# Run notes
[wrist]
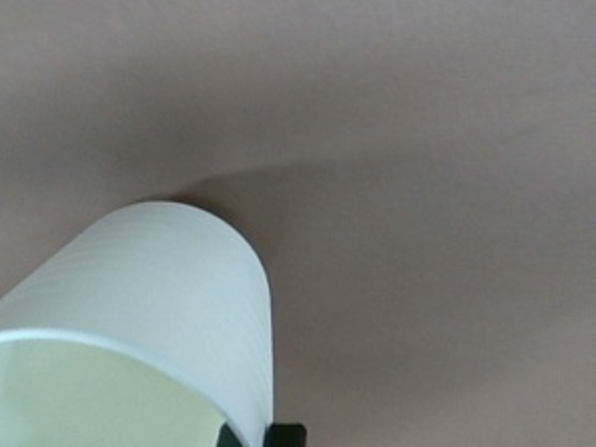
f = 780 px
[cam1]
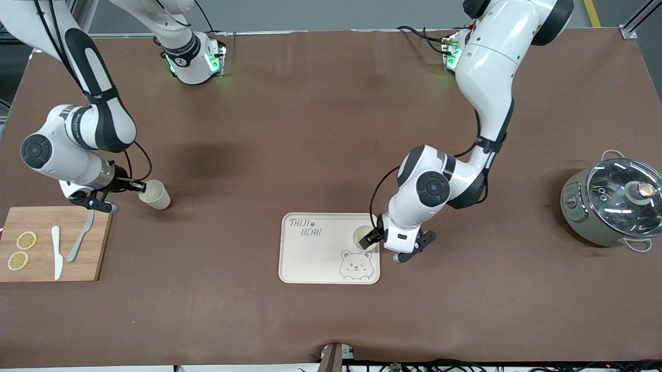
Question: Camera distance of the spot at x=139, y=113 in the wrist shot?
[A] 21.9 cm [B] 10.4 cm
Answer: A

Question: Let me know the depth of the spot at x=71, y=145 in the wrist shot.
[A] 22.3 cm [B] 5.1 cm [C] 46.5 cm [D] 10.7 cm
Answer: A

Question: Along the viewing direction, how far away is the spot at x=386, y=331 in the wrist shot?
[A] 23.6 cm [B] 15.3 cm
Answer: A

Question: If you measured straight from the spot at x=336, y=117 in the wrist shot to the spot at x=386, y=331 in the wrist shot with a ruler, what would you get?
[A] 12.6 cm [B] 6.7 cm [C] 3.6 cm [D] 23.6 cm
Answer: B

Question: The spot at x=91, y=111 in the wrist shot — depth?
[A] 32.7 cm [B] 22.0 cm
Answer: B

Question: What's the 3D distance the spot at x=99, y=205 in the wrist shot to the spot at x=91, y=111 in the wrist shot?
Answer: 2.8 cm.

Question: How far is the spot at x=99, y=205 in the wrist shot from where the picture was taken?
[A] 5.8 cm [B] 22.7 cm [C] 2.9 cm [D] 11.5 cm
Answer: B

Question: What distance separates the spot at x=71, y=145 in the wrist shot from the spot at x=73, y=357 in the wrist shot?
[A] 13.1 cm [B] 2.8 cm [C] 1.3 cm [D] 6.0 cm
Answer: D

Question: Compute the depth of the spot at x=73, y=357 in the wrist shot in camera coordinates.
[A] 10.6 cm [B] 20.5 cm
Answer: B

